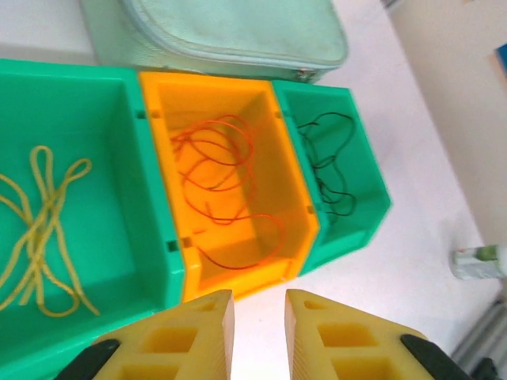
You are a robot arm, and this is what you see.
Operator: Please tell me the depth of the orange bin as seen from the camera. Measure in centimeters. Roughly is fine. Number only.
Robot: 30
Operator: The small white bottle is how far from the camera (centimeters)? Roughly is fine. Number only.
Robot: 48
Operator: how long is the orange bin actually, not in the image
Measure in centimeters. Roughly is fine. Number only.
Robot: 18
